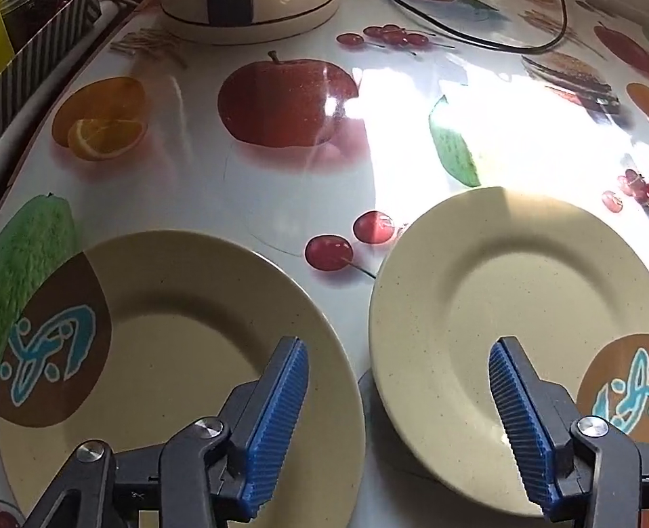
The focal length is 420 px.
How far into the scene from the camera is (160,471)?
0.070 m

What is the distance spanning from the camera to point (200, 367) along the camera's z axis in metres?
0.148

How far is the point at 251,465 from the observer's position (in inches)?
3.01

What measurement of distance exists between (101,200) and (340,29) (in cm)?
19.8

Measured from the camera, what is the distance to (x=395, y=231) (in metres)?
0.188

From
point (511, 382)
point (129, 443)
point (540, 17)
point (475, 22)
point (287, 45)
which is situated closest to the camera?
point (511, 382)

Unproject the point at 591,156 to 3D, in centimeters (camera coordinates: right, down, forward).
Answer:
(17.1, -6.9, 22.2)

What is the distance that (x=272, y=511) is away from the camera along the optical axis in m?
0.124

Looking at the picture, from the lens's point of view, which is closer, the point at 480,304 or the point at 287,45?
the point at 480,304

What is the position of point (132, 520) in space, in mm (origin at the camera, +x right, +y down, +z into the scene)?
(-45, 56, 72)

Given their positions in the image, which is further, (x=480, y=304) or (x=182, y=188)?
(x=182, y=188)

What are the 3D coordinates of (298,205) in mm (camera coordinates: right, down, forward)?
(-12, -27, 192)

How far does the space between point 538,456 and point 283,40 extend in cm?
27.6

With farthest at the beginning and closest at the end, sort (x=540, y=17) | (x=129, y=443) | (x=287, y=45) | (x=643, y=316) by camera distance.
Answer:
(x=540, y=17) > (x=287, y=45) > (x=643, y=316) > (x=129, y=443)

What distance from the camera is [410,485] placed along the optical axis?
137 millimetres

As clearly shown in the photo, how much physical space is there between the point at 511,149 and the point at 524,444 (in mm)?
189

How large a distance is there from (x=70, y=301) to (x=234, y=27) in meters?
0.196

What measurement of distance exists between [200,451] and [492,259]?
145 mm

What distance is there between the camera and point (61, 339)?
0.142 m

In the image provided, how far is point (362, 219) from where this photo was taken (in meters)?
0.190

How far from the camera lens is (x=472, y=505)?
133mm

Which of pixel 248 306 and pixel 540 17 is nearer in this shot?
pixel 248 306
